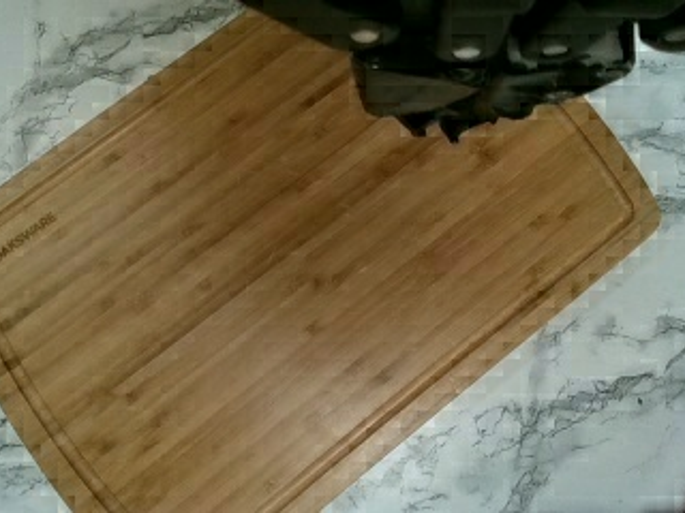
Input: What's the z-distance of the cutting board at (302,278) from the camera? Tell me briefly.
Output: Somewhere near 16.8 in.
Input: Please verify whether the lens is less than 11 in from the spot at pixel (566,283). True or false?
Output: False.
